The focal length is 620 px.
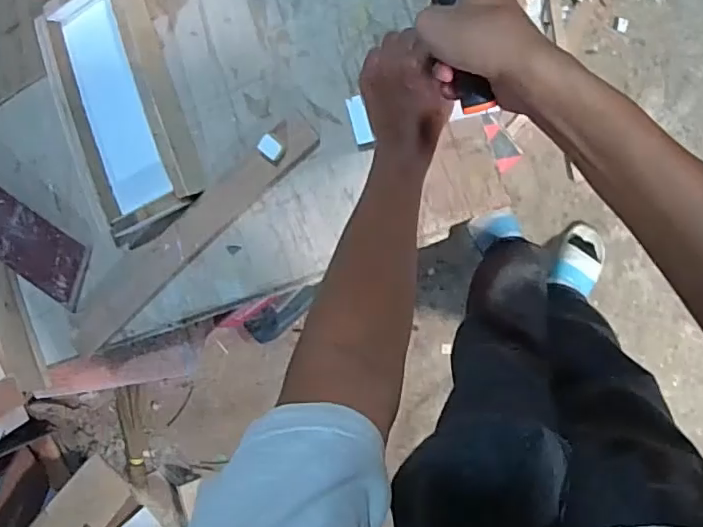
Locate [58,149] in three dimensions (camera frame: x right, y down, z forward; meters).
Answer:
(-0.389, -0.135, 0.731)

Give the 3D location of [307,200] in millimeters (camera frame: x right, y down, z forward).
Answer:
(-47, -66, 653)

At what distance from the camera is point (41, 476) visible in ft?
5.657

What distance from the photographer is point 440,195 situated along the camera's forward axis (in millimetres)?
622

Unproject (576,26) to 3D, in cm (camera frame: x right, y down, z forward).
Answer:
(45.8, -49.6, 115.5)

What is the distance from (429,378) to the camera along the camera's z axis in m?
1.419

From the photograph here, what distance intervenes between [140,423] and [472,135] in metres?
1.461

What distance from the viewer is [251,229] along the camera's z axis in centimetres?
68.1

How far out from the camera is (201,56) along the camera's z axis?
64.0 cm

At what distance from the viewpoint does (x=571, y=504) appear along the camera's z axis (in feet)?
1.634

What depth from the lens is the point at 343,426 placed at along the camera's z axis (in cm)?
31.6

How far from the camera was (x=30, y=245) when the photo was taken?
0.716m

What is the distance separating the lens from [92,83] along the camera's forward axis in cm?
66.2
